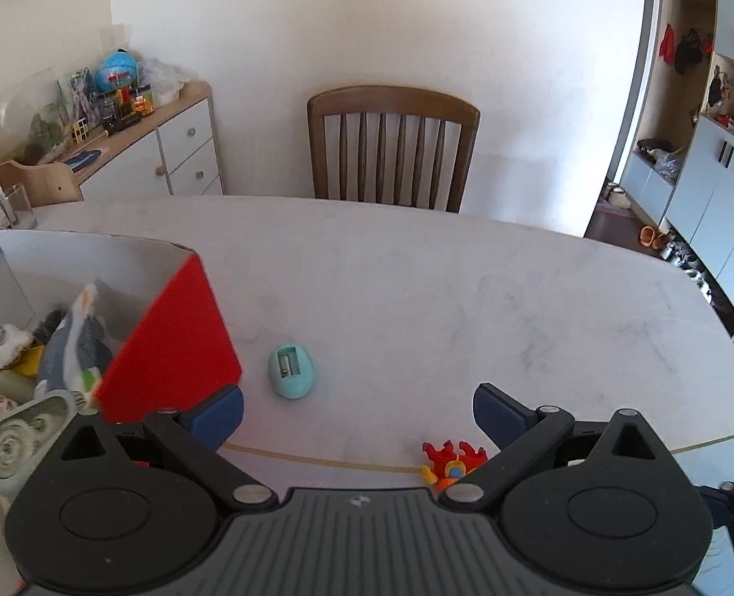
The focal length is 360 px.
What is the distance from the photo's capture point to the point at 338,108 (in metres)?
0.84

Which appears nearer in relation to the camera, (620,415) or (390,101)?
(620,415)

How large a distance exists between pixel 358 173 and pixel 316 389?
0.86 meters

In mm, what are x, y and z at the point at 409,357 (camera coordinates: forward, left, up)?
(266, -32, -44)

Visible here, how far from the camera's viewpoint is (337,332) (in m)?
0.28

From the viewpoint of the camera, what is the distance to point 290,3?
71.2cm

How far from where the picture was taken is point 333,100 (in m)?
0.83

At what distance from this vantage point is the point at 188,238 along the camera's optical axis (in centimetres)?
36.5

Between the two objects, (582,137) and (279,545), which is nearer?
(279,545)

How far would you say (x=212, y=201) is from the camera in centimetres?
42.2

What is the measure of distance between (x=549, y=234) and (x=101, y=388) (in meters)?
0.45

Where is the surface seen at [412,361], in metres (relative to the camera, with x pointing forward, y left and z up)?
(0.264, -0.034, -0.046)

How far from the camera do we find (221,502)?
5.8 centimetres

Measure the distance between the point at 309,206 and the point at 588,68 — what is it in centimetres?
97.6

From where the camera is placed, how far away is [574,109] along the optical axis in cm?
85.5

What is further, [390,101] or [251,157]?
[251,157]

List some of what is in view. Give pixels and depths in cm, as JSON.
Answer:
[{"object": "red box", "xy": [170, 346], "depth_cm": 15.5}, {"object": "teal sharpener", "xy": [293, 371], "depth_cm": 22.9}]

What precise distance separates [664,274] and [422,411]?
0.40m
